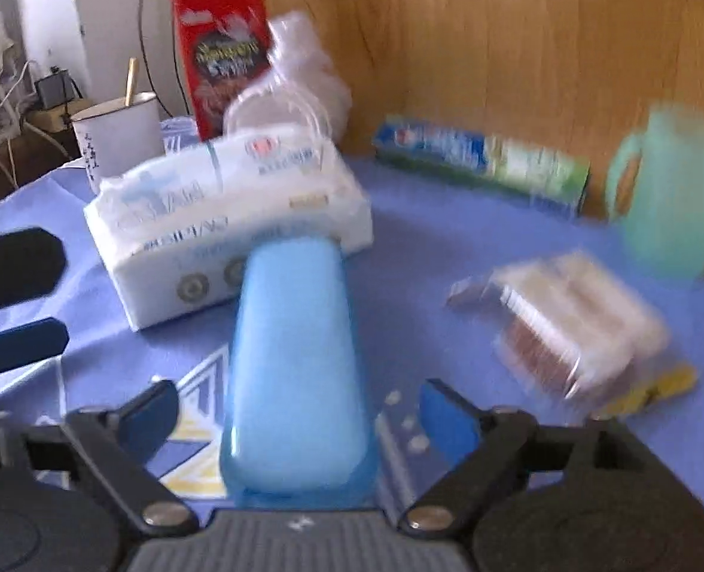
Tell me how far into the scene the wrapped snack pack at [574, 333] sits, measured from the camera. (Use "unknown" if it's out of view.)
0.175 meters.
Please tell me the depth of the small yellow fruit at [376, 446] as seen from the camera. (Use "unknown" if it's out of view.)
unknown
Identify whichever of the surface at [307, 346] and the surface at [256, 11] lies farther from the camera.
The surface at [256, 11].
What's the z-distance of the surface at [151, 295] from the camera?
0.218 meters.
